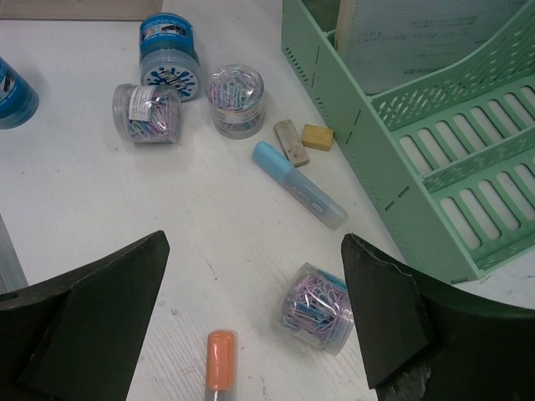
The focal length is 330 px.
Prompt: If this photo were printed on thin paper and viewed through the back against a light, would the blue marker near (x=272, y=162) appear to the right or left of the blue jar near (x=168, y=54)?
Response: left

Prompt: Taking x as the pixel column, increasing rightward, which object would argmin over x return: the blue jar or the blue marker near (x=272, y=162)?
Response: the blue jar

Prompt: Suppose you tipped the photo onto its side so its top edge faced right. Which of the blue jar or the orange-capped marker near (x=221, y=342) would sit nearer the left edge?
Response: the orange-capped marker

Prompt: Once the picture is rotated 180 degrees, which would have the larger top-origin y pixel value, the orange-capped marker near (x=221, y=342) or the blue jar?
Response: the blue jar

